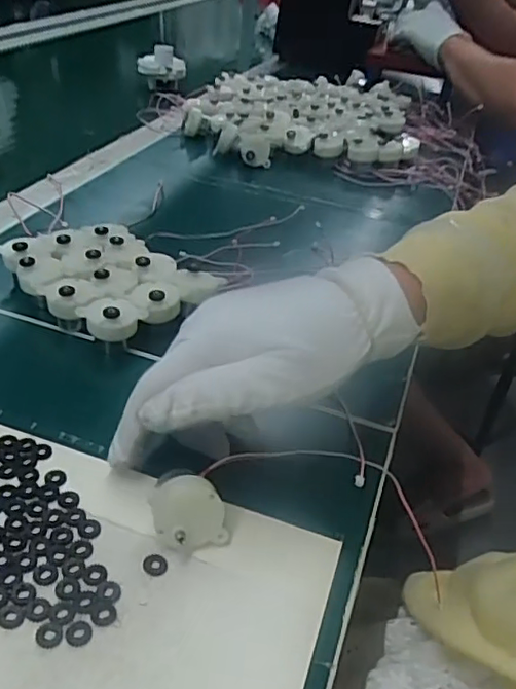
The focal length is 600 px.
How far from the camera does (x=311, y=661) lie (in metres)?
0.234

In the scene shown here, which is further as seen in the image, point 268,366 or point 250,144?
point 250,144

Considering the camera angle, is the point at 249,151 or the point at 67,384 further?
the point at 249,151

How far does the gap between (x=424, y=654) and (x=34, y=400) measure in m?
0.257

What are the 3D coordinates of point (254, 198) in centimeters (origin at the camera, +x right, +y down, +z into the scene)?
(-0.6, -14.2, 62.4)

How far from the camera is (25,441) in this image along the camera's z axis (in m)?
0.310

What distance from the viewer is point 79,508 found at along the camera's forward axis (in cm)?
27.9

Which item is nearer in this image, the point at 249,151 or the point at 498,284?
the point at 498,284

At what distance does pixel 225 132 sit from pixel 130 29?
1.005 metres

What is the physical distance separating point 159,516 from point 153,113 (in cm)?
69.3

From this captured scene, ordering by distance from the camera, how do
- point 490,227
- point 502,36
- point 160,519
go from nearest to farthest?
point 160,519, point 490,227, point 502,36

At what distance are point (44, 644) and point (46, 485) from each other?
0.084 metres

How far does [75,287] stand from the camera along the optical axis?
0.401m

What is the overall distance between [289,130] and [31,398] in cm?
49.1

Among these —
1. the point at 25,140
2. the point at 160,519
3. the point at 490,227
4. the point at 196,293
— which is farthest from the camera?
the point at 25,140

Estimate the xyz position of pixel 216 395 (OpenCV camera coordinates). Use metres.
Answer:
(-0.018, 0.023, 0.261)

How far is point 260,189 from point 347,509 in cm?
42.3

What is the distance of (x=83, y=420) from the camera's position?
33.0cm

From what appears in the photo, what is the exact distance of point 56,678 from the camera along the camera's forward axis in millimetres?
212

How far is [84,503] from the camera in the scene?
0.925 ft

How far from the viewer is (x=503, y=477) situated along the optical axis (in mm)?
1481

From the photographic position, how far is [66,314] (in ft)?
1.278

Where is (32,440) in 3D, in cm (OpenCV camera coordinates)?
(-12.2, 5.2, 31.2)
